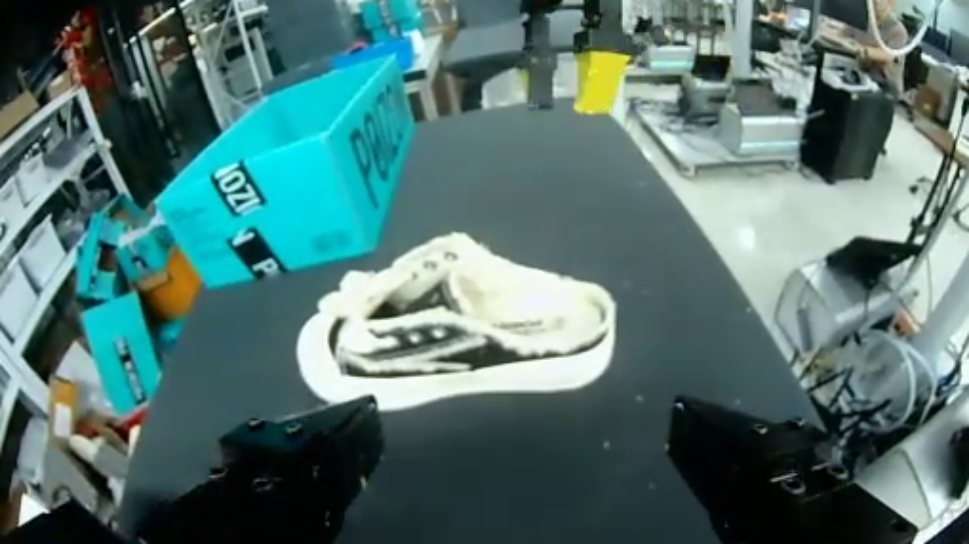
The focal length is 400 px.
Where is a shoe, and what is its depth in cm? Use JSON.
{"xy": [459, 320], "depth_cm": 23.3}
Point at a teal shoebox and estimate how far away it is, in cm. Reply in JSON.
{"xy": [290, 194], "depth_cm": 37.8}
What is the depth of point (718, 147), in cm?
187.3
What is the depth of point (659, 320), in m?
0.333
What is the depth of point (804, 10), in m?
1.506
